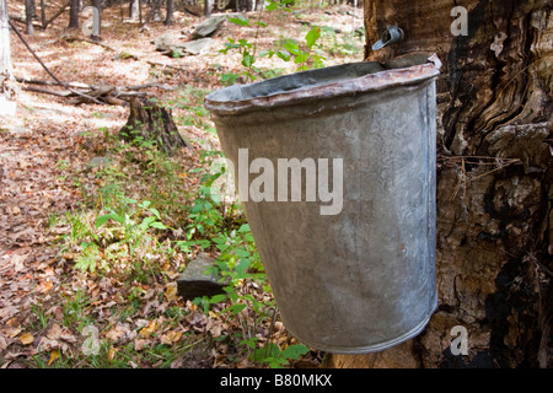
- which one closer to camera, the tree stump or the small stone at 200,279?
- the small stone
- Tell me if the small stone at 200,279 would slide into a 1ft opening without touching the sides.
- yes
